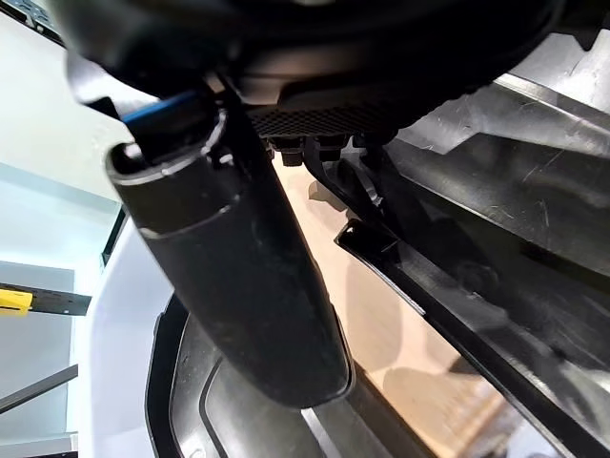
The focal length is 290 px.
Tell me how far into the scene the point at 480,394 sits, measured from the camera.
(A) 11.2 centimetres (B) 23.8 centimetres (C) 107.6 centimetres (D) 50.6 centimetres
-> A
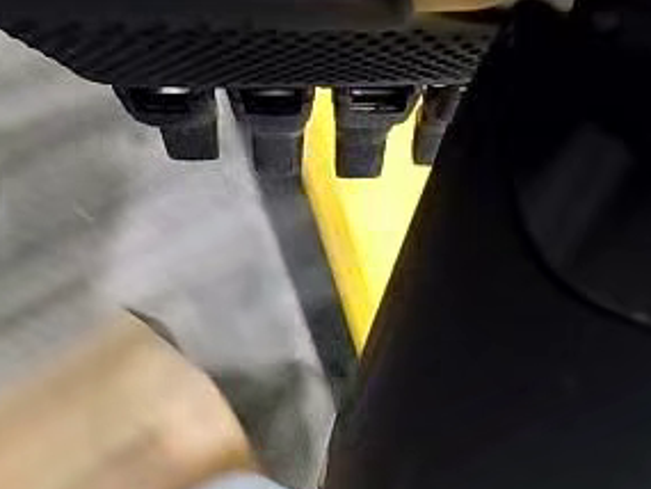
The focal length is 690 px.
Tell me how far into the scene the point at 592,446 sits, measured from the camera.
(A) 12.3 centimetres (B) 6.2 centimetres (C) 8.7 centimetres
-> B
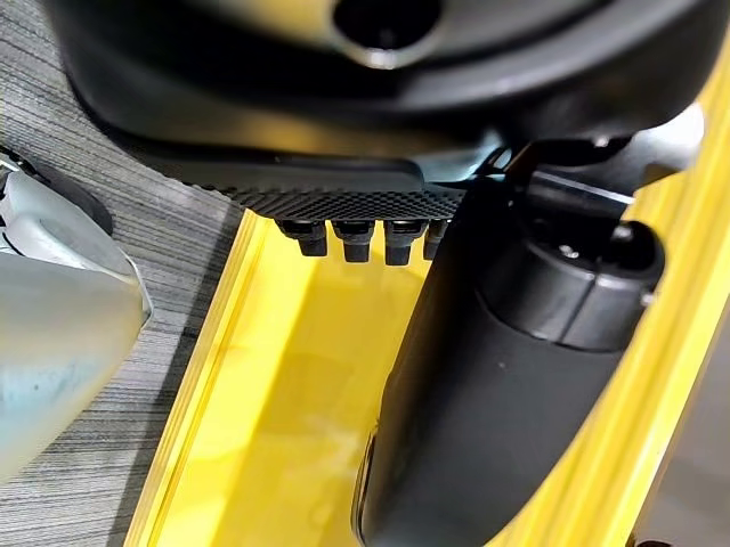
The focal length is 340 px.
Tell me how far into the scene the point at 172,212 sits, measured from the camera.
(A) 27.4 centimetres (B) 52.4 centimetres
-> B
